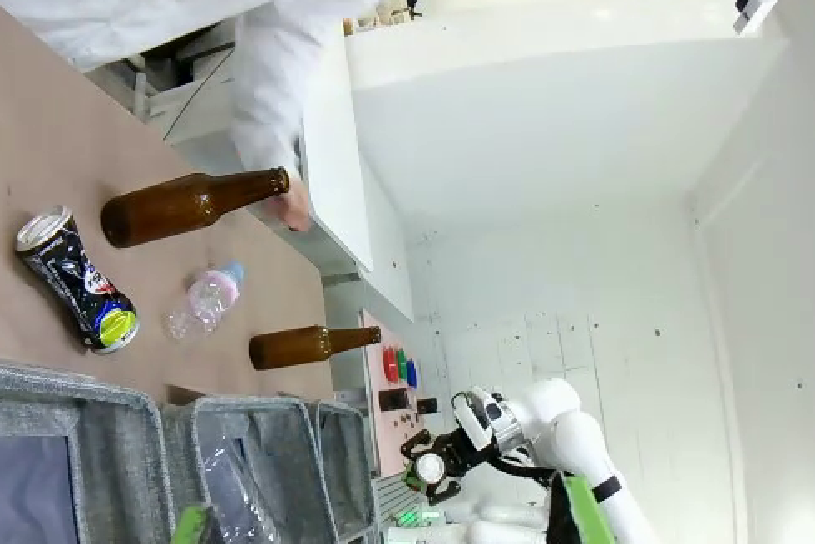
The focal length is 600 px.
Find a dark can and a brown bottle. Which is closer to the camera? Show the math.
Dark can: at (49, 245), depth ~ 41.9 cm
Brown bottle: at (178, 205), depth ~ 53.7 cm
Compare the depths: 41.9 < 53.7
Closer: dark can
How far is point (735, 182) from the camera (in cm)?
250.5
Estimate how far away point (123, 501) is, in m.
0.466
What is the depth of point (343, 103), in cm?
182.0
